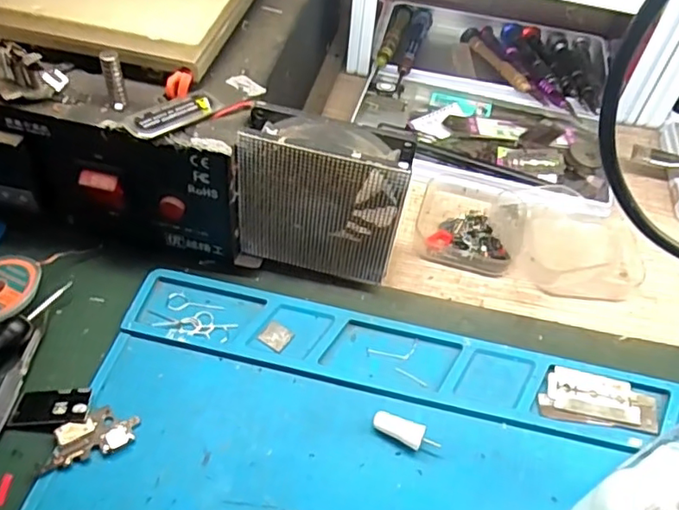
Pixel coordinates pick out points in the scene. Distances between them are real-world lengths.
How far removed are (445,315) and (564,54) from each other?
27.5 centimetres

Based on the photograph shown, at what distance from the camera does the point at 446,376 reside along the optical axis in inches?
11.29

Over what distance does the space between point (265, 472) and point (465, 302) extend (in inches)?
5.60

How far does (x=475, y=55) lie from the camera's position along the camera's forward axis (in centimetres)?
46.7

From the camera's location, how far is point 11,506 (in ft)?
0.775

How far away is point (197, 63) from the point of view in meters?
0.270

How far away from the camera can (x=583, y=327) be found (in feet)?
1.032

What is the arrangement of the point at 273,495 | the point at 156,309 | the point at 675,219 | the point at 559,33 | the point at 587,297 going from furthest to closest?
the point at 559,33, the point at 675,219, the point at 587,297, the point at 156,309, the point at 273,495

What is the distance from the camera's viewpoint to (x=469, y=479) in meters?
0.257

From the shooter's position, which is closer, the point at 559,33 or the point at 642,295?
the point at 642,295

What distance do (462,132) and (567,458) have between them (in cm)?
22.9

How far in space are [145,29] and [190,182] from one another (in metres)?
0.077

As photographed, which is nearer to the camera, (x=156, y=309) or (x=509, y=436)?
(x=509, y=436)

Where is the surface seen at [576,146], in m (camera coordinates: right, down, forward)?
(0.167, -0.076, 0.411)

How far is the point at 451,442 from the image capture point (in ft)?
0.876

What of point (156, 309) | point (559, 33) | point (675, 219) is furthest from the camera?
point (559, 33)

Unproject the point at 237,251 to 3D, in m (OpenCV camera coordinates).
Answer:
(-0.055, -0.002, 0.314)

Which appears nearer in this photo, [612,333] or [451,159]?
[612,333]

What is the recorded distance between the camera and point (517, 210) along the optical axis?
352 millimetres

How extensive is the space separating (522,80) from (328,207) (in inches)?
8.68

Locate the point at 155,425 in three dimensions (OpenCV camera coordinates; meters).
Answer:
(-0.082, 0.076, 0.261)

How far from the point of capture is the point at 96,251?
1.036 feet

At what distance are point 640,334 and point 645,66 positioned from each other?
0.650ft
